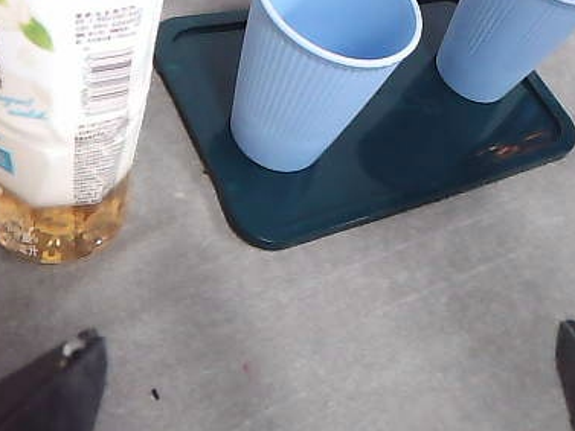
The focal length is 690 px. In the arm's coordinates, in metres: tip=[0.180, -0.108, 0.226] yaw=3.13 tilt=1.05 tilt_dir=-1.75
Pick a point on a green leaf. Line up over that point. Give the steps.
Green leaf: pixel (35, 32)
Going straight down, the gripper lands: below the picture
Gap right in the picture ≈ -0.079 m
Gap up in the picture ≈ 0.107 m
Picture right, in the arm's axes = (cos(yaw), sin(yaw)) = (cos(3.13), sin(3.13)) = (-1.000, 0.012)
Picture up, in the arm's axes = (-sin(yaw), cos(yaw)) = (-0.012, -1.000)
Move = gap right × picture right + gap up × picture up = -0.079 × (-1.000, 0.012) + 0.107 × (-0.012, -1.000) = (0.078, -0.108) m
Target = tip + move = (0.180, -0.108) + (0.078, -0.108) = (0.258, -0.216) m
Length of the move = √(0.078² + (-0.108)²) = 0.133 m
Lined up to begin with (within 0.02 m)? 0.133 ≥ 0.02, so no
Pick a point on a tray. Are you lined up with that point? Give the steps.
Tray: pixel (421, 146)
Going straight down, the gripper lands: below the picture
Gap right in the picture ≈ 0.114 m
Gap up in the picture ≈ 0.234 m
Picture right, in the arm's axes = (cos(yaw), sin(yaw)) = (cos(3.13), sin(3.13)) = (-1.000, 0.012)
Picture up, in the arm's axes = (-sin(yaw), cos(yaw)) = (-0.012, -1.000)
Move = gap right × picture right + gap up × picture up = 0.114 × (-1.000, 0.012) + 0.234 × (-0.012, -1.000) = (-0.117, -0.233) m
Target = tip + move = (0.180, -0.108) + (-0.117, -0.233) = (0.063, -0.341) m
Length of the move = √((-0.117)² + (-0.233)²) = 0.261 m
Lined up (within 0.02 m)? 0.261 ≥ 0.02, so no
